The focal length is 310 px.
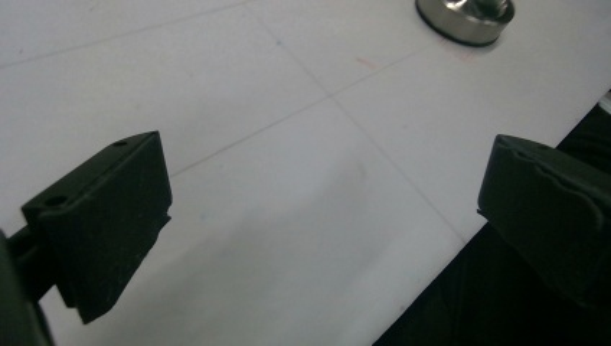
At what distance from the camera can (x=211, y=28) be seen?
185 mm

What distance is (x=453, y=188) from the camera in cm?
16.5

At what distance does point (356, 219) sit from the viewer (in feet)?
0.47

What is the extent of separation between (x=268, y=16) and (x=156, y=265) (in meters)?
0.17

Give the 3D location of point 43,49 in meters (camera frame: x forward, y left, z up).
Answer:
(0.152, 0.127, 0.060)

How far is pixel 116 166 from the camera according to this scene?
0.07 m

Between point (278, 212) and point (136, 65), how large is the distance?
0.11m

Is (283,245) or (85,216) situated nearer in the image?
(85,216)

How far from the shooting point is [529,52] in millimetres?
253

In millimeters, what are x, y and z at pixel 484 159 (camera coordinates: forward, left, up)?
(182, -106, 8)

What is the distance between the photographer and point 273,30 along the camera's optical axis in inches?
7.71

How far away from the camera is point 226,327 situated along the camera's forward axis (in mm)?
109

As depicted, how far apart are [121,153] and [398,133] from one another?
0.469 feet

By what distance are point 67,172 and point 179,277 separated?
63mm

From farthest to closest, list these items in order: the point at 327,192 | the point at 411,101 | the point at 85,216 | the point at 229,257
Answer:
the point at 411,101
the point at 327,192
the point at 229,257
the point at 85,216

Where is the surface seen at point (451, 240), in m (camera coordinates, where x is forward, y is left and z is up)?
(0.149, -0.071, -0.032)

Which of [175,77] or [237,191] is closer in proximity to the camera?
[237,191]

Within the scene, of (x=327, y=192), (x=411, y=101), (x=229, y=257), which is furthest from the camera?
(x=411, y=101)

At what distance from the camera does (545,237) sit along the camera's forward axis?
63 mm

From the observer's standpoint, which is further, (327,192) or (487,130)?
(487,130)

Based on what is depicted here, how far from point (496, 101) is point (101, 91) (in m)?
0.24

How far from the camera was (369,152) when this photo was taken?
6.49 inches

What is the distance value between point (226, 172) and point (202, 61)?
0.07 metres
